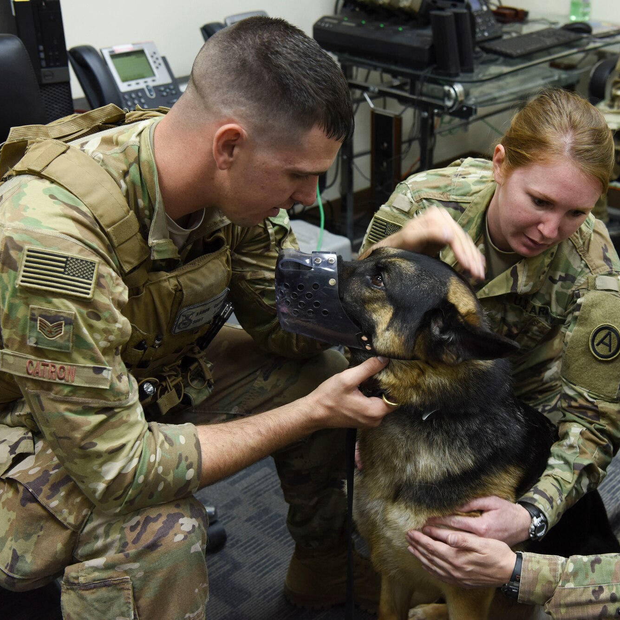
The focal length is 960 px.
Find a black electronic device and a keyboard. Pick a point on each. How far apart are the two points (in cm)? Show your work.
Black electronic device: at (376, 38), depth ≈ 290.8 cm
Keyboard: at (531, 42), depth ≈ 313.4 cm
Difference in the image plane ≈ 50.0 cm
Depth difference = 313.4 - 290.8 = 22.6 cm
Distance = √(difference in the image plane² + depth difference²) = √(50.0² + 22.6²) = 54.9 cm
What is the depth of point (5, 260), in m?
1.504
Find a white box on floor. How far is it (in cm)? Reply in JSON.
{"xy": [326, 243], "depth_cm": 265.2}
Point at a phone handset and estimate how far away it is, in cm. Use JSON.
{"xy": [124, 75], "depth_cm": 251.4}
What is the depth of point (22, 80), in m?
1.883
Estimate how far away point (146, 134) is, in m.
1.681
